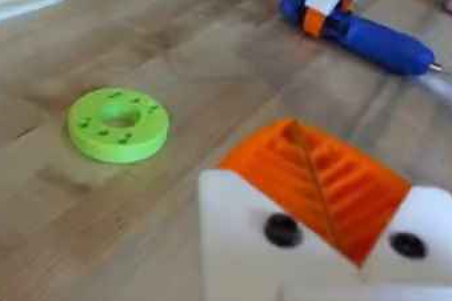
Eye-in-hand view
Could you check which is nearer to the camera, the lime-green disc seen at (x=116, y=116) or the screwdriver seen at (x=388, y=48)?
lime-green disc
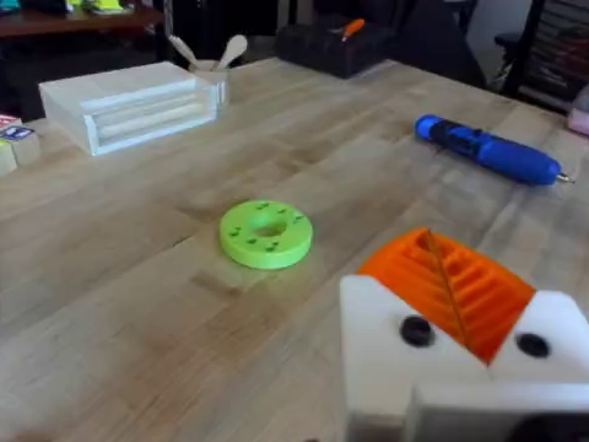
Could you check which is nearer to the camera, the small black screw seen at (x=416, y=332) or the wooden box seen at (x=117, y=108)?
small black screw
